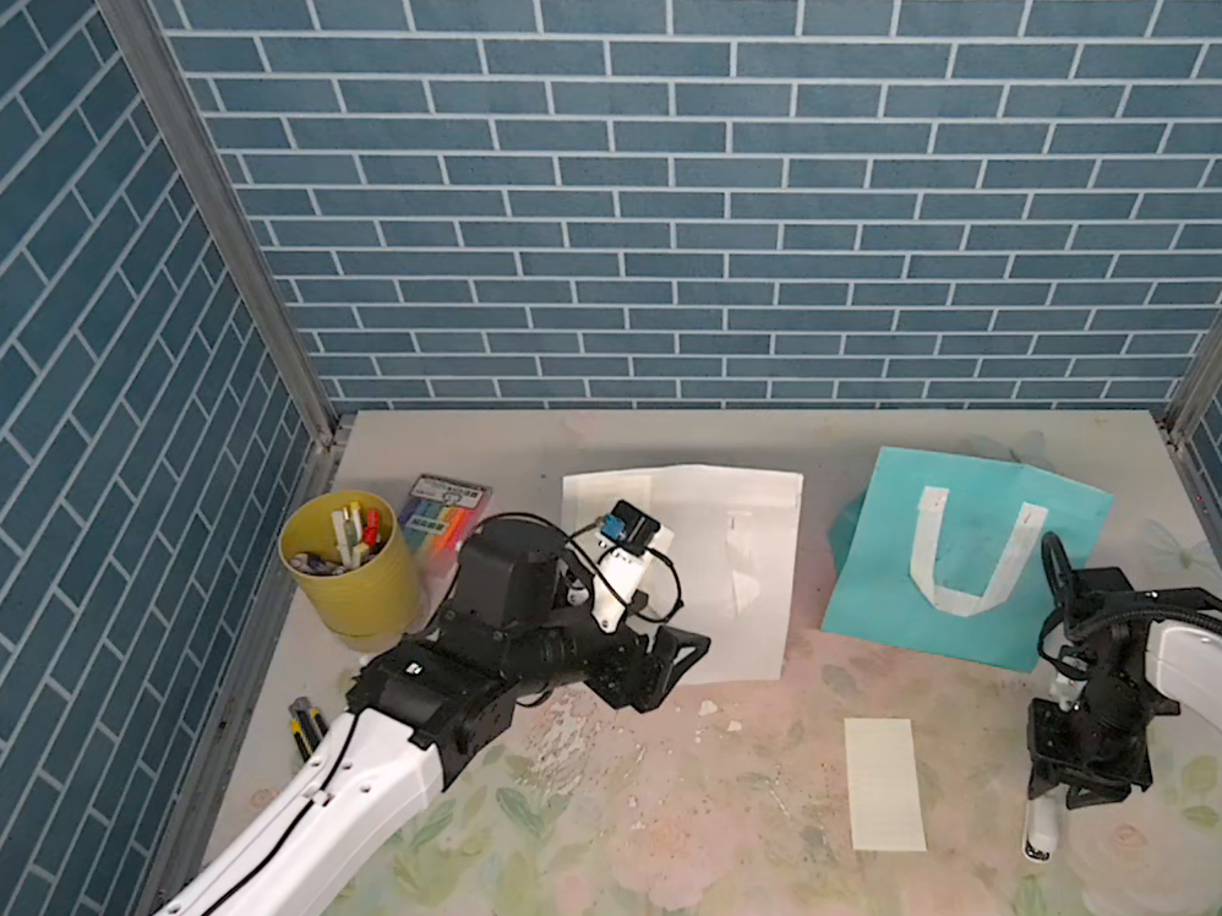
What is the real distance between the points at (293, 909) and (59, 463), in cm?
52.6
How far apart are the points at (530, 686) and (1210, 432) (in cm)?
102.4
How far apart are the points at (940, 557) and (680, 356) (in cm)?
45.8
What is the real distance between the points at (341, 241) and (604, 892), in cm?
77.9
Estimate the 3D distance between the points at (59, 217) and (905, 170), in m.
0.807
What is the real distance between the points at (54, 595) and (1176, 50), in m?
1.149
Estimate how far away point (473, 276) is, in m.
1.092
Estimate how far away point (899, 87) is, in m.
0.917
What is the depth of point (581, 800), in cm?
90.1
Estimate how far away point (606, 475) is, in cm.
83.0
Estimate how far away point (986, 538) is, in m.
0.911
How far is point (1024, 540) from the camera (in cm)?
90.8
